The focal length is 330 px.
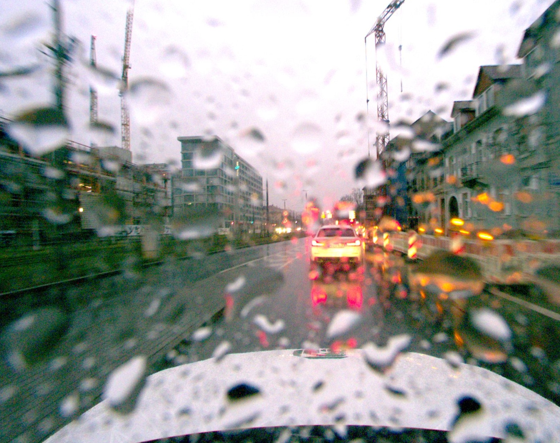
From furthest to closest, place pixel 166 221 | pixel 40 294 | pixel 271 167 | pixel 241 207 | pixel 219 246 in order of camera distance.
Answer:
pixel 166 221
pixel 241 207
pixel 271 167
pixel 219 246
pixel 40 294

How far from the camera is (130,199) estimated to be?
79453 millimetres

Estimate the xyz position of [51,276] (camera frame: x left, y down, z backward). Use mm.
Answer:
(6441, 1555, -10286)

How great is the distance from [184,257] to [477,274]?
38.2 ft

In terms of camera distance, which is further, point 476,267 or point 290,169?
point 290,169

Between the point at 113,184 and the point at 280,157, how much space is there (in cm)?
5344

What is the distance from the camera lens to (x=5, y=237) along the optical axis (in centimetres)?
4566

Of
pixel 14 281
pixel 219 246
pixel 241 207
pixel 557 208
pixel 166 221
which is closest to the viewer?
pixel 14 281

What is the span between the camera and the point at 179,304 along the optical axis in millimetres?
6126

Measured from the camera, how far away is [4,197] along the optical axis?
5929 centimetres

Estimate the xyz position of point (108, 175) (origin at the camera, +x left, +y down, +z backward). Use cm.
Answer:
(3554, -959, -7454)

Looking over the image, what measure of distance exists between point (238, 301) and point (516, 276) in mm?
6187

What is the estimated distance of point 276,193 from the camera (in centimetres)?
3417

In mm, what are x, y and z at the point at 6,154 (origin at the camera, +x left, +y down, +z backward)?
(37769, -9231, -51120)

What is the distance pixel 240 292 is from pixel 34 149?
6577cm

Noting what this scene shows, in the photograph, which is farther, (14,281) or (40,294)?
(14,281)

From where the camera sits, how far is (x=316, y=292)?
34.0ft

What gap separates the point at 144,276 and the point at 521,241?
1361cm

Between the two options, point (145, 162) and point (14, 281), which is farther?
point (145, 162)

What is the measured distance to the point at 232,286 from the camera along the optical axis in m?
7.45

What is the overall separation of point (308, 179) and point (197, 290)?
27654 mm

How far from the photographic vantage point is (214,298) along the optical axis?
6368 mm

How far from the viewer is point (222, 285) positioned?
299 inches
